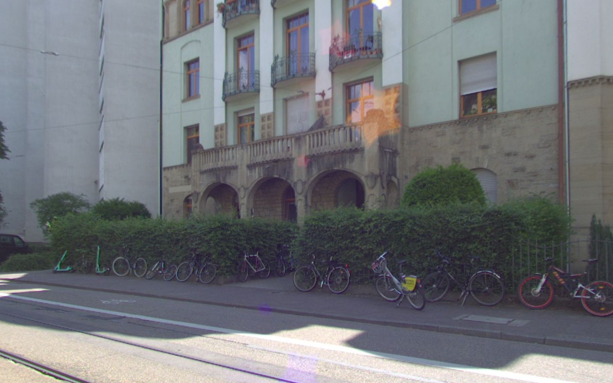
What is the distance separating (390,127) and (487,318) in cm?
990

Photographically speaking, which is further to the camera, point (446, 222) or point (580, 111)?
point (580, 111)

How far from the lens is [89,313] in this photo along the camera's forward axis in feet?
33.1

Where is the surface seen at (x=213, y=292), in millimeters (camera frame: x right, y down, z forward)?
(-2650, 2788, 13778)

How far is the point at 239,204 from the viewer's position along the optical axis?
67.4ft

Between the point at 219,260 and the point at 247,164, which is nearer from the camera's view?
the point at 219,260

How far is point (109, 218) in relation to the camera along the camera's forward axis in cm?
2168

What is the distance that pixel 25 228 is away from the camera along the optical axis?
40.2 meters

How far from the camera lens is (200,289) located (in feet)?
47.1

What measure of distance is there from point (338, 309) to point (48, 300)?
777cm

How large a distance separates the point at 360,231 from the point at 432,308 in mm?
2879

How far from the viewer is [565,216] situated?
40.8ft

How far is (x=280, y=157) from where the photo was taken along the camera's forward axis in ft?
63.2

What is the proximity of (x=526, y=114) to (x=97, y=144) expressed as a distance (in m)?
32.2

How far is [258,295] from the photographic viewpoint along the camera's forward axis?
1292 centimetres

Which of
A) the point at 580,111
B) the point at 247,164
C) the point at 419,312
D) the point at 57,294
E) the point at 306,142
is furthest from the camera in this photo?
the point at 247,164

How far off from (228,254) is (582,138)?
10.9 metres

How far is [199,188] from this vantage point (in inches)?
875

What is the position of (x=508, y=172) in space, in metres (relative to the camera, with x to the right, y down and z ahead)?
(6.36, -0.56, 16.07)

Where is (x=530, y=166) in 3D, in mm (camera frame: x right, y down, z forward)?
(6856, -736, 15710)

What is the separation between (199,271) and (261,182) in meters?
5.91

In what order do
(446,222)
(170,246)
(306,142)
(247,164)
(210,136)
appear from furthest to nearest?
(210,136) → (247,164) → (306,142) → (170,246) → (446,222)

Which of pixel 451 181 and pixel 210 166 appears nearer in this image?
pixel 451 181
